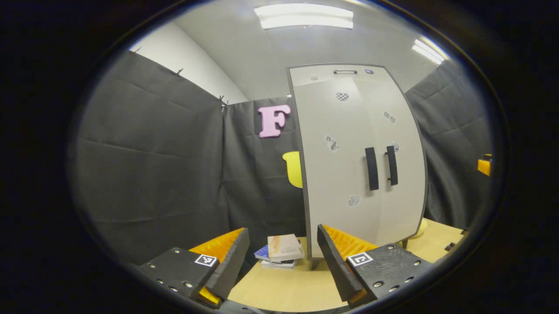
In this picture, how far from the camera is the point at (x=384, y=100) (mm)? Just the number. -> 453
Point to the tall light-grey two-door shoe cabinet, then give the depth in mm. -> (x=349, y=174), 481 millimetres
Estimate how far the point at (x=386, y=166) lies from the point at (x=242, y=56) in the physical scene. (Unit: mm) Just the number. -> 2696
